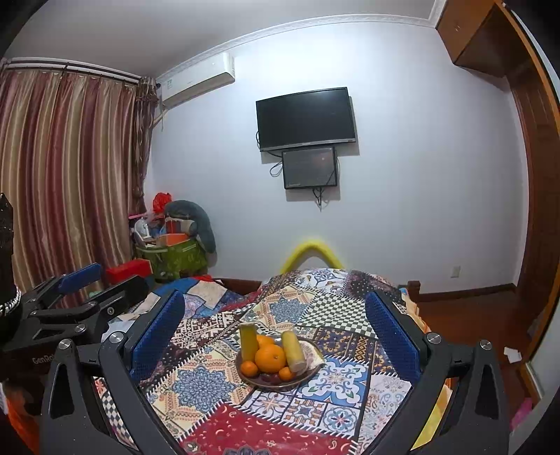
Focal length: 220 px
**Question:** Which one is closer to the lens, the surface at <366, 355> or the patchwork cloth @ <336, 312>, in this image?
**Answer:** The surface at <366, 355>

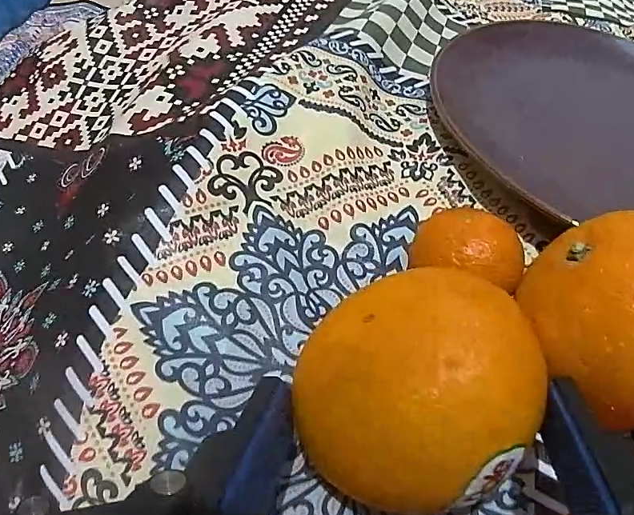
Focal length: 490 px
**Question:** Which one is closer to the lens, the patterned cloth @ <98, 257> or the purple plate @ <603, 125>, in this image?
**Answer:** The patterned cloth

